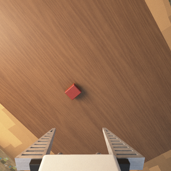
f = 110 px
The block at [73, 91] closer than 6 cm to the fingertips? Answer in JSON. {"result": false}
